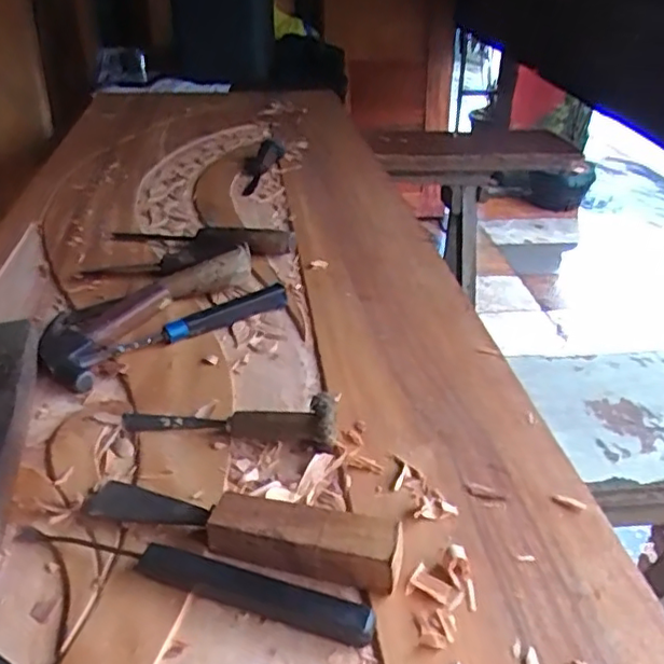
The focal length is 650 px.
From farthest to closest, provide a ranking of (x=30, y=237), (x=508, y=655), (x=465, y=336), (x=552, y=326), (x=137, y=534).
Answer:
(x=552, y=326), (x=30, y=237), (x=465, y=336), (x=137, y=534), (x=508, y=655)

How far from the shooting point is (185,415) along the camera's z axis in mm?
553

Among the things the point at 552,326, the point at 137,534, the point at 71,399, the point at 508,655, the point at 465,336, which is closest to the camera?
the point at 508,655

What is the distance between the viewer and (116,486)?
1.576 feet

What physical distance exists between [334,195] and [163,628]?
0.727 metres

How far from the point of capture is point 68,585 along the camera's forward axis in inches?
16.56

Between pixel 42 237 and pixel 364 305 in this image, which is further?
pixel 42 237

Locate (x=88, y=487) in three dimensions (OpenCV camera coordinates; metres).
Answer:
(-0.182, 0.117, 0.489)

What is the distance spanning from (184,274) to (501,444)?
1.253 ft

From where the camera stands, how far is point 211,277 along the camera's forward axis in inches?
28.37

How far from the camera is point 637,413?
617 mm

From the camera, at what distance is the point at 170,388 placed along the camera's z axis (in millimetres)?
597

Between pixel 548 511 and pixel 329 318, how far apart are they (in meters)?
0.314

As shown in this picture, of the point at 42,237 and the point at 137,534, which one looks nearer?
the point at 137,534

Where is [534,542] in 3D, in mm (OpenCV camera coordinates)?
(142, 148, 459)

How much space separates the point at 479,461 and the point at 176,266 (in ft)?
1.366

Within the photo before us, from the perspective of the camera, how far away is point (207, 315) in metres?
0.677

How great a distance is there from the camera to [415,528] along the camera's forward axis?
1.517ft

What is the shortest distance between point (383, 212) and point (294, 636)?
66.9 centimetres

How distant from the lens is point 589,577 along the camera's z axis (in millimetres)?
433

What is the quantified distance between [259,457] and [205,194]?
594 millimetres

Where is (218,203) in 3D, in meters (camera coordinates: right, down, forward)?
(-0.169, -0.192, 0.971)
